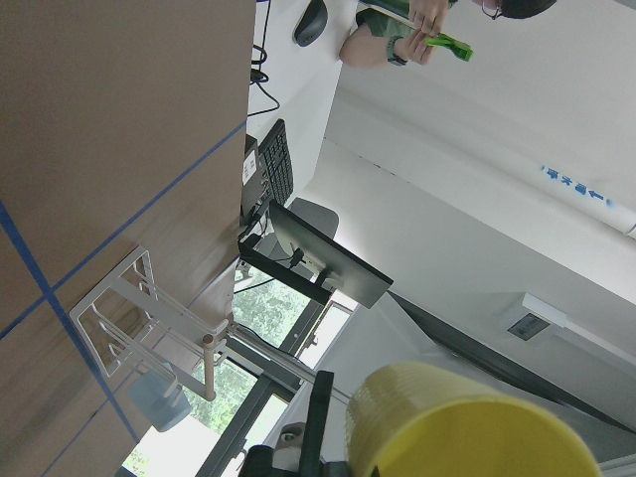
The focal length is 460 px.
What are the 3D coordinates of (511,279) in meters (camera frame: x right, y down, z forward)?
(1.018, 0.204, 2.442)

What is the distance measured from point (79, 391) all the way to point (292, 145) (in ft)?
2.949

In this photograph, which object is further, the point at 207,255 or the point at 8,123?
the point at 207,255

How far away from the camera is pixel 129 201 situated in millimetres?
579

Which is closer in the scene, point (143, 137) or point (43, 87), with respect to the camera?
point (43, 87)

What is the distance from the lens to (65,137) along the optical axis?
430 millimetres

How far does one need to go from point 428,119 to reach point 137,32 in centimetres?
220.8

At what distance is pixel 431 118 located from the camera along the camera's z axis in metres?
2.461

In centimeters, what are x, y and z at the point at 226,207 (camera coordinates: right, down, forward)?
(-17.5, -6.4, 87.6)

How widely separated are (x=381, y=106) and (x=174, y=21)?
2.217 metres

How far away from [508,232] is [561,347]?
862 mm

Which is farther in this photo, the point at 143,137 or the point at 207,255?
the point at 207,255

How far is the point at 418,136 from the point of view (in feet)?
8.235

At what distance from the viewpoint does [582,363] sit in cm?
261.7

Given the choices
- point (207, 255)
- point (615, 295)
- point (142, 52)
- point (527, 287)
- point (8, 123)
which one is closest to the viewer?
point (8, 123)

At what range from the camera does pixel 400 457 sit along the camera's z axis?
23.1 cm

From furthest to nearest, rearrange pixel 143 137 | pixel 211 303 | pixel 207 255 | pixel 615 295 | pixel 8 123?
pixel 615 295
pixel 211 303
pixel 207 255
pixel 143 137
pixel 8 123

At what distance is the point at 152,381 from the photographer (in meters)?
0.637

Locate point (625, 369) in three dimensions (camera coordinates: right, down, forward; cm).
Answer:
(161.6, 67.4, 242.0)

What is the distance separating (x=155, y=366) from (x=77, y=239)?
0.197 m

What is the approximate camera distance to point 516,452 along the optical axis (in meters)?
0.208

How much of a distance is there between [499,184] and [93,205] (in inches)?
89.03

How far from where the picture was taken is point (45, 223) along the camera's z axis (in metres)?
0.464
